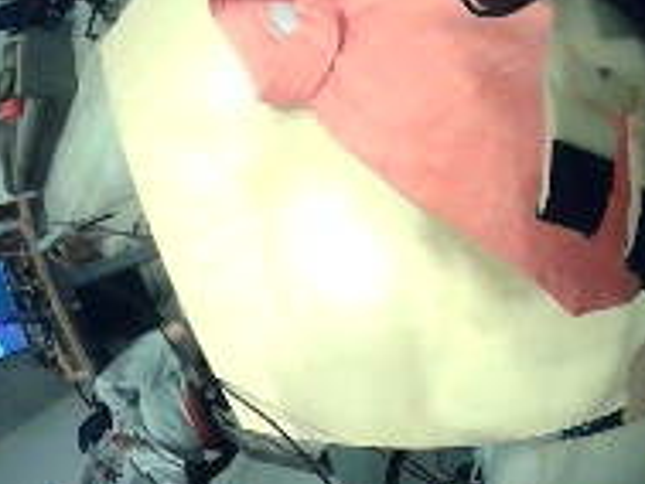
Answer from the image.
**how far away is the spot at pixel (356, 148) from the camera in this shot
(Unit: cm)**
21.2 cm

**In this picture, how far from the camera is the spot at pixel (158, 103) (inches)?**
10.8 in

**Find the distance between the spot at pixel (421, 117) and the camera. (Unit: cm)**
18.9 cm

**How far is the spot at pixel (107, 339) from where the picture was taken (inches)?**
49.8 in

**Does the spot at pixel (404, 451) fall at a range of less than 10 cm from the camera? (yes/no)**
no

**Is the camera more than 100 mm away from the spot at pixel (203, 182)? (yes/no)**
yes

